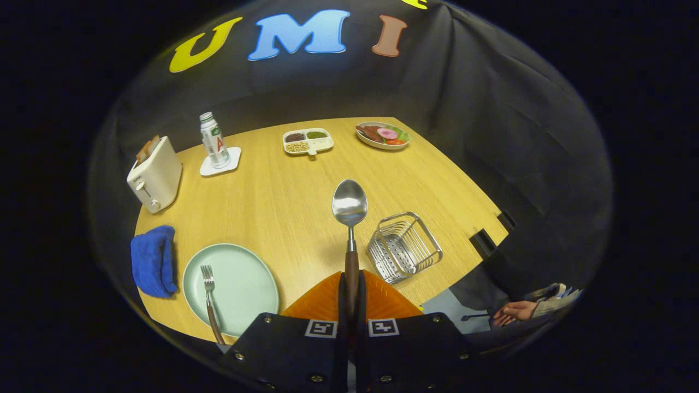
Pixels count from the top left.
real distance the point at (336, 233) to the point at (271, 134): 511 millimeters.
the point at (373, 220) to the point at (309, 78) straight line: 623 millimeters.
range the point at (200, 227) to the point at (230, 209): 86 millimeters.
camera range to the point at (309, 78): 493 millimeters.
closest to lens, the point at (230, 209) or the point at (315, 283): The point at (315, 283).
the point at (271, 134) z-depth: 568 millimeters.
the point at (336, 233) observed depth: 323 millimeters.
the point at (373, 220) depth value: 352 millimeters.
